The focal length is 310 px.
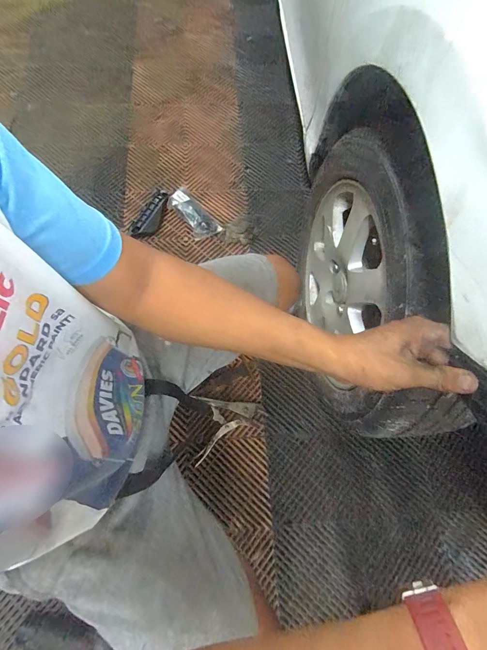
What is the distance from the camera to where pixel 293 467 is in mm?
780

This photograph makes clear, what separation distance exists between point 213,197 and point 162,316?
2.669ft

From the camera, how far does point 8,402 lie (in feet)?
0.84

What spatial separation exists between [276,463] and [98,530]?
0.45m

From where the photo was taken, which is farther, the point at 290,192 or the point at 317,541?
the point at 290,192

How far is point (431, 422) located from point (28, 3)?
82.51 inches

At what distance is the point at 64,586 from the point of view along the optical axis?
40.1 cm

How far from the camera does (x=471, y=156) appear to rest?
10.26 inches

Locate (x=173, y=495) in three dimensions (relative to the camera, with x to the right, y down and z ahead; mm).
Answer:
(-109, 265, 486)

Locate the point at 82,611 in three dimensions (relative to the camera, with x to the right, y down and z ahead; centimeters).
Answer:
(-21.1, 37.5, 41.0)

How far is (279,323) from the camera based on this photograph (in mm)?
339

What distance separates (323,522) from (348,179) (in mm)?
747

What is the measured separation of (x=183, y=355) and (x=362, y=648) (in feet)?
1.37

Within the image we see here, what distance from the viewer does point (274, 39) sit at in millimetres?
1245

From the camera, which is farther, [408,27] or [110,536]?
[110,536]

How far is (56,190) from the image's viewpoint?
272 millimetres

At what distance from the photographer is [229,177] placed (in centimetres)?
107.9

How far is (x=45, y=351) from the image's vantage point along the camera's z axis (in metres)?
0.30

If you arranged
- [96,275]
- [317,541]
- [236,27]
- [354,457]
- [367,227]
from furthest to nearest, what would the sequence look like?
[236,27] > [354,457] > [317,541] > [367,227] > [96,275]

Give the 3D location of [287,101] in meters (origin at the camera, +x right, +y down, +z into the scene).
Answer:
(0.164, -0.825, 1.156)

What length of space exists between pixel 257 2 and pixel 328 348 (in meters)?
1.67

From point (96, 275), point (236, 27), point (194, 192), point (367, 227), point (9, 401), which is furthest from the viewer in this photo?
point (236, 27)

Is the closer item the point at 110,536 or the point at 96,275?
the point at 96,275
